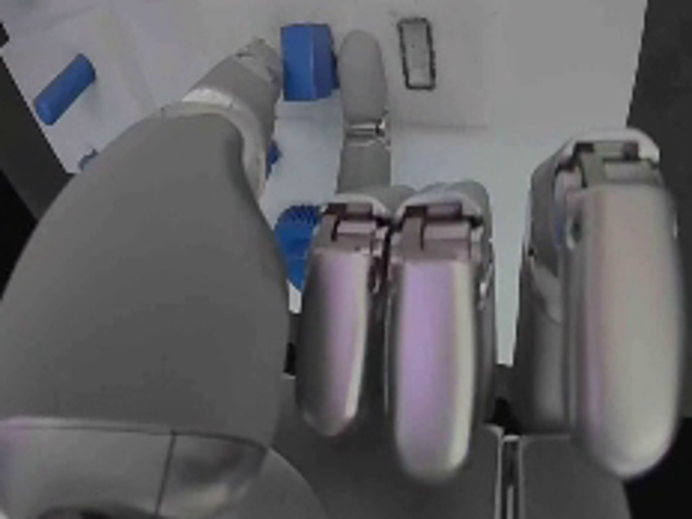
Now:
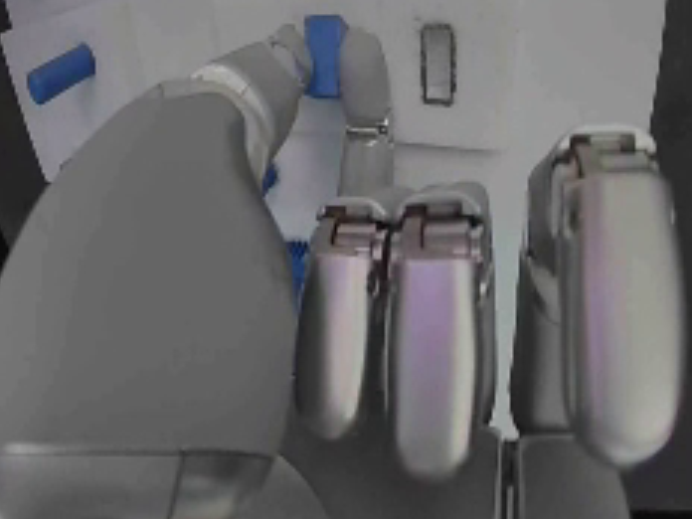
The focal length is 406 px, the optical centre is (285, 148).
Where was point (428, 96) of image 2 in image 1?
[410, 83]
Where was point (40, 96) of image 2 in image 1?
[49, 118]
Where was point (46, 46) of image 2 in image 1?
[45, 62]
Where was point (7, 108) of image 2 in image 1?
[20, 113]
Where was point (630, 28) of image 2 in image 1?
[613, 6]
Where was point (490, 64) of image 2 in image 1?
[469, 52]
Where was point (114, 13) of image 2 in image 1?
[105, 24]
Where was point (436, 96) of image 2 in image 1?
[418, 83]
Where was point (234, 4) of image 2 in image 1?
[216, 9]
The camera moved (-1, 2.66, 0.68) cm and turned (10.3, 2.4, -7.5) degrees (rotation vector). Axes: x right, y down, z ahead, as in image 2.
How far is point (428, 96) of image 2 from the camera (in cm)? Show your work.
In image 1: (410, 83)
Lens distortion: too large to triangulate
Estimated depth ≈ 13.3 cm
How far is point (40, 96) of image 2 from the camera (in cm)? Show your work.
In image 1: (49, 118)
Lens distortion: too large to triangulate
Estimated depth ≈ 18.2 cm
